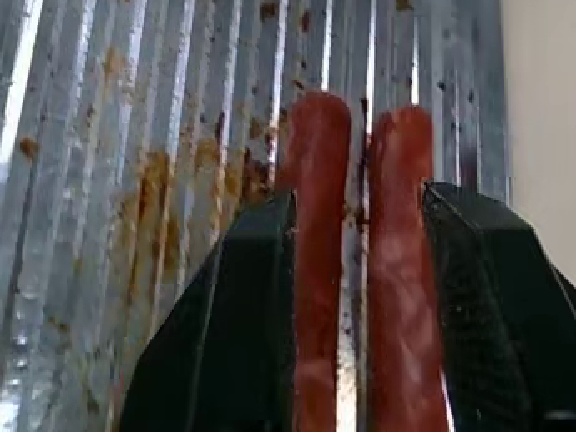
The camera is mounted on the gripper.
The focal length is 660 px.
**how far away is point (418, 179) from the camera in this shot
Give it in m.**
Close to 0.166 m.

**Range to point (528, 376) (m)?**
0.062 m.

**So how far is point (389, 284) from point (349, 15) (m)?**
Roughly 0.076 m.

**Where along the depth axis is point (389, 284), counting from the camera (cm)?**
Roughly 16.2 cm from the viewpoint.

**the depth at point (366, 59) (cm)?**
18.0 cm, roughly.

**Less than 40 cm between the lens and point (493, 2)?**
yes

